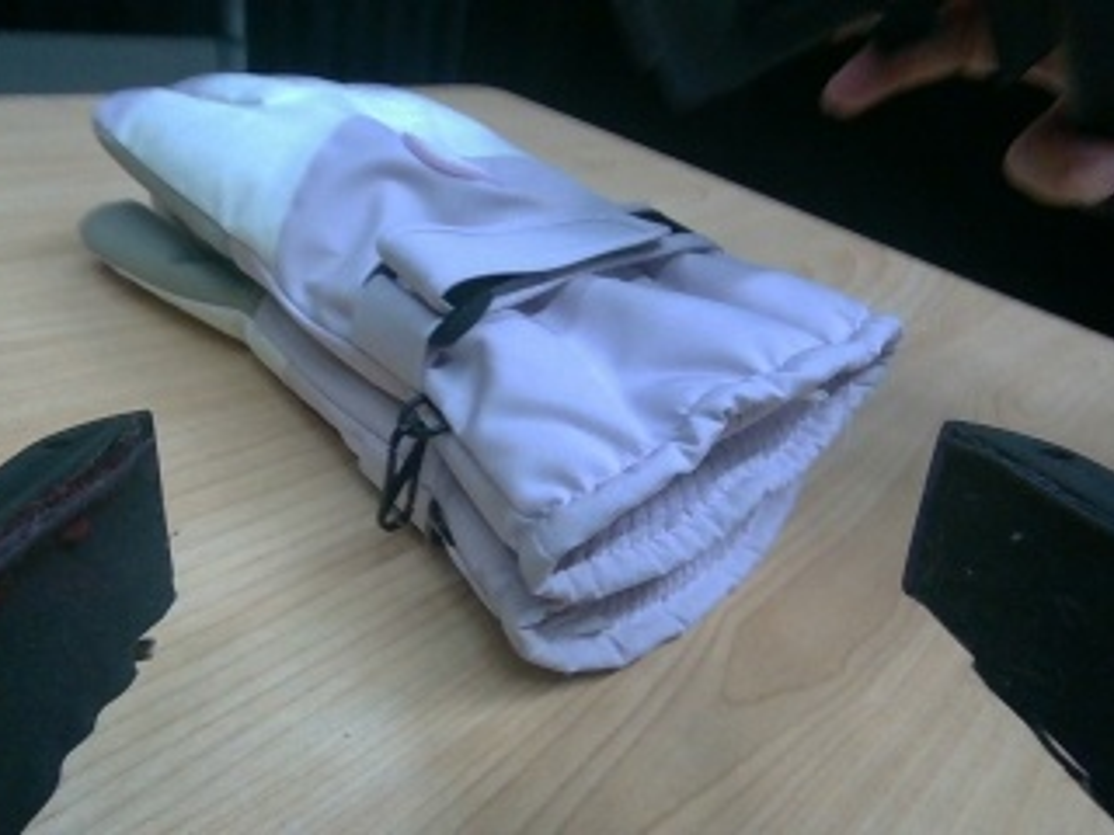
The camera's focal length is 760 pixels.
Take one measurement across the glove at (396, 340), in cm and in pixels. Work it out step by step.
Actual size ≈ 24.3 cm
Edge pixels: (117, 208), (781, 522)
Size in pixels = √((781 - 117)² + (522 - 208)²) = 735 px
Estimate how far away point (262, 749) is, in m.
0.14
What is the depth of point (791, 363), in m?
0.16
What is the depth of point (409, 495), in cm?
17.6
